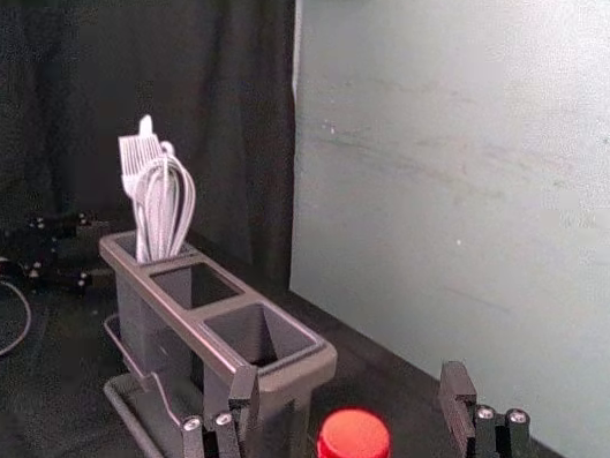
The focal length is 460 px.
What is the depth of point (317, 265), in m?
1.050
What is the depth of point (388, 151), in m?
0.851
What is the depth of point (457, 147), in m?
0.748
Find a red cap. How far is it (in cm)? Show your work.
Pixel: (352, 440)
Endpoints: (317, 440), (391, 440)
Size in pixels = 391 − 317 = 74 px
Physical size ≈ 3.1 cm
Depth = focal length × physical size / size in pixels = 460 × 3.1 / 74 = 19.3 cm
